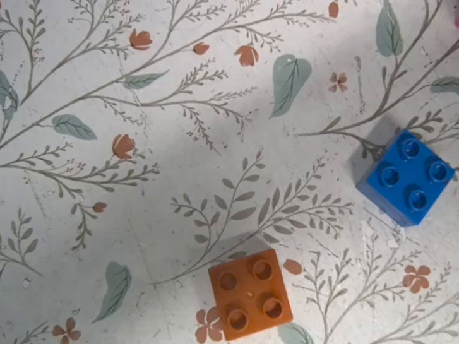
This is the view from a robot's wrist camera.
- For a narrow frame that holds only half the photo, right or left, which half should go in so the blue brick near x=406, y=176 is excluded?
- left
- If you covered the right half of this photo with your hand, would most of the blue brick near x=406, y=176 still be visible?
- no
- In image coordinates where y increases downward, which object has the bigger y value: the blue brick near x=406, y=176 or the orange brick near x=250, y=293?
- the orange brick
